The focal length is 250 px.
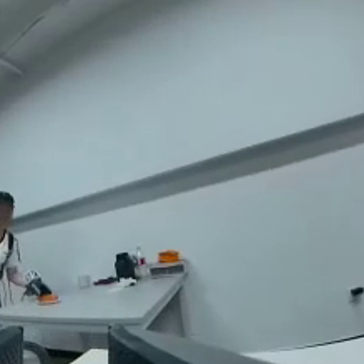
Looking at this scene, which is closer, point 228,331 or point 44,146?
point 228,331

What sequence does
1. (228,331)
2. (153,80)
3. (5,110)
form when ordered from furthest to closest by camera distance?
(5,110), (153,80), (228,331)

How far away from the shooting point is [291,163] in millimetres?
1846

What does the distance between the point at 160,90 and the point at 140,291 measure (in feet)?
4.770

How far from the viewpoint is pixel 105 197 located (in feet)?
6.668

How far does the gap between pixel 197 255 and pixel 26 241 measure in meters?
1.646

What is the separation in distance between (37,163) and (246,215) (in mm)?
1841

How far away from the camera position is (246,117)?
6.011 ft

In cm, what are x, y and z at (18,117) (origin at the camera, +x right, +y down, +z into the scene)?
(-162.2, -73.5, 220.7)

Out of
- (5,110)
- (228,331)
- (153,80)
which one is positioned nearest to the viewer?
(228,331)

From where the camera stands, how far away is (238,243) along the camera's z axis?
72.35 inches

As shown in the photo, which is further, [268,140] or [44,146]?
[44,146]

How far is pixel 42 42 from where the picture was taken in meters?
2.077

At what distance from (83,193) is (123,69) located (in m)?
1.116

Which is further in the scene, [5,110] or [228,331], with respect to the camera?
[5,110]

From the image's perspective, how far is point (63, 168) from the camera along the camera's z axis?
2.043 m

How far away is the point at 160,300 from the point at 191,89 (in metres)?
1.461

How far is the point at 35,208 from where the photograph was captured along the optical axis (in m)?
2.047

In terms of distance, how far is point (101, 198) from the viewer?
2040 mm

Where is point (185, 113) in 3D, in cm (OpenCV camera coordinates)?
(3.8, -49.1, 190.8)

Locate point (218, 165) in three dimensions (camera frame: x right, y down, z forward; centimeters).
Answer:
(26.0, -11.7, 192.5)

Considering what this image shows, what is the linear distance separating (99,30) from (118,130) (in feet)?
3.464

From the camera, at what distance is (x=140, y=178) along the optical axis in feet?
6.284
